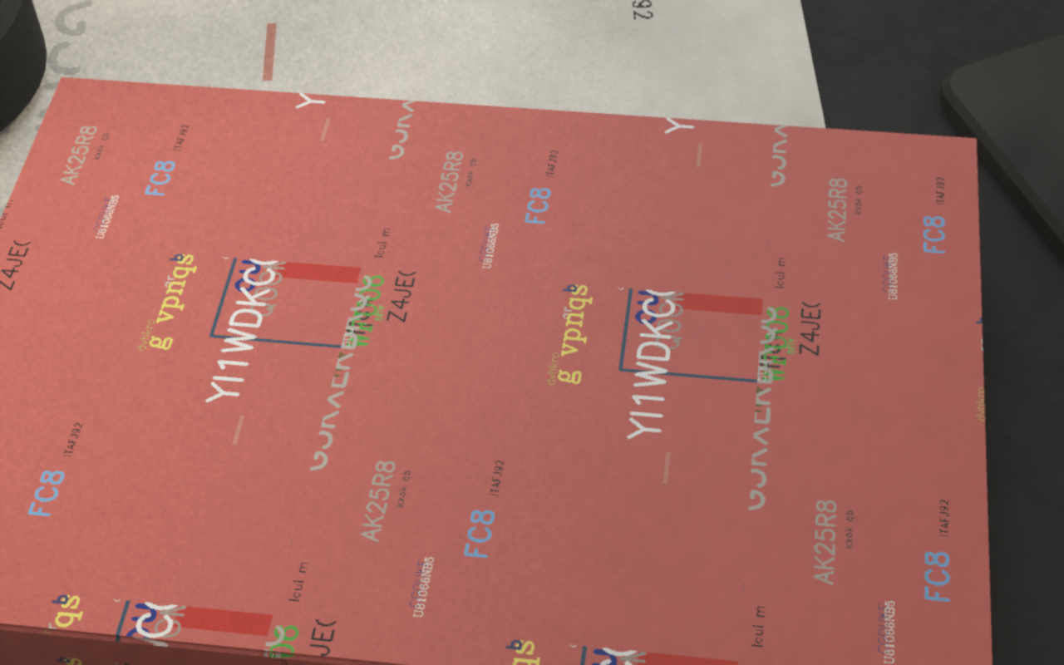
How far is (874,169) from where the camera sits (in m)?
0.464

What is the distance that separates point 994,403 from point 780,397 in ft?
0.236

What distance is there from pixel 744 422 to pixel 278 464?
0.107 meters

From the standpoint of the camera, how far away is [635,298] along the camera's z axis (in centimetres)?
43.9

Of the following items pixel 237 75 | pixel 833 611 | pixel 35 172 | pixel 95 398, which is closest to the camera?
pixel 833 611

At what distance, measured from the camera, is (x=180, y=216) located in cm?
46.2

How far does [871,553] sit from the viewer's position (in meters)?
0.392

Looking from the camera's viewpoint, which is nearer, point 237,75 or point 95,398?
point 95,398

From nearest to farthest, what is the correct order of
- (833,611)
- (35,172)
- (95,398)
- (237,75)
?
(833,611) < (95,398) < (35,172) < (237,75)

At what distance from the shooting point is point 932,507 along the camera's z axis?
0.399 metres

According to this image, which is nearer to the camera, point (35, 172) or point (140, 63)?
point (35, 172)

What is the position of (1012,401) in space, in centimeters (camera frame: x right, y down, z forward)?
(12.2, 1.7, 45.9)

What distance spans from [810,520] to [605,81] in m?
0.186

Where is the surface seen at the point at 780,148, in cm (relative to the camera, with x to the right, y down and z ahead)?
(6.5, -4.8, 47.0)

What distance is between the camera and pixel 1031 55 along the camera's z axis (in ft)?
1.731

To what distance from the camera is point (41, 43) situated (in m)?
0.542

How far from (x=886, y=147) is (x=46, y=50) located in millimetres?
254

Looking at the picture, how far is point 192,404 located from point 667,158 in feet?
0.452

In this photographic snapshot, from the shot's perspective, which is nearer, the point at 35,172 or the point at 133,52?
the point at 35,172

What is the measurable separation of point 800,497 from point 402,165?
0.463 feet

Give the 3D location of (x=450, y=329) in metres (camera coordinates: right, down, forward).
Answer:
(-0.020, -0.001, 0.435)

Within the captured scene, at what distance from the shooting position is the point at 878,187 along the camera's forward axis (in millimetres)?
460

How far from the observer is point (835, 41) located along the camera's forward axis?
21.51 inches
